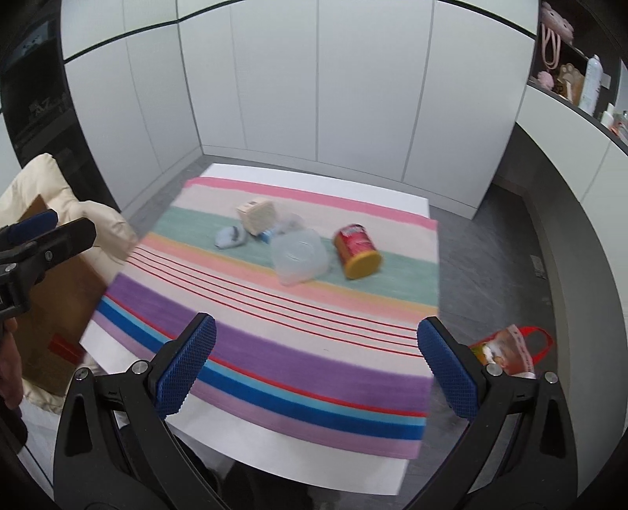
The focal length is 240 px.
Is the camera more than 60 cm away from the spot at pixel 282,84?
yes
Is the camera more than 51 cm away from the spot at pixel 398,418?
no
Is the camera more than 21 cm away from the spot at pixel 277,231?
yes
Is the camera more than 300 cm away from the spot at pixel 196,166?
no
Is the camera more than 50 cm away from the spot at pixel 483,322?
yes
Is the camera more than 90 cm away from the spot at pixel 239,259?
no
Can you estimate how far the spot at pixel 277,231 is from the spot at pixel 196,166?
approx. 138.5 cm
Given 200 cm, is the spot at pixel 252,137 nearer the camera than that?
yes
